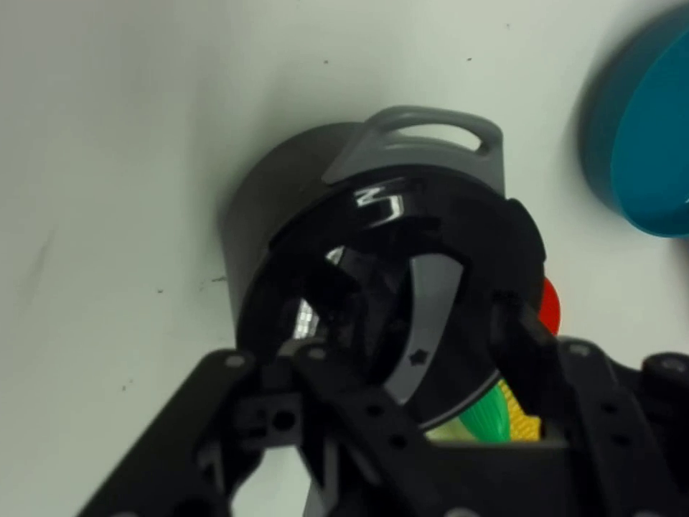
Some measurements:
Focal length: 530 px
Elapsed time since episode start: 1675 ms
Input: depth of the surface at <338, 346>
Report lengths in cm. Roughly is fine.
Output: 14 centimeters
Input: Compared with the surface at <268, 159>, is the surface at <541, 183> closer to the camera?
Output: no
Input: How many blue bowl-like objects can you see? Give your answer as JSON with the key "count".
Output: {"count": 1}
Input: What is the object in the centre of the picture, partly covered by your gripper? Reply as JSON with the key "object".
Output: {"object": "toy pot with a lid"}
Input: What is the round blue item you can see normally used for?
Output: Holding food or other items
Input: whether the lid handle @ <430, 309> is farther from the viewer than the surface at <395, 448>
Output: yes
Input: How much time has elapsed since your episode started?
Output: 1675 ms
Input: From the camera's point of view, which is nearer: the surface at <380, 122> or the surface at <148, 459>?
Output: the surface at <148, 459>
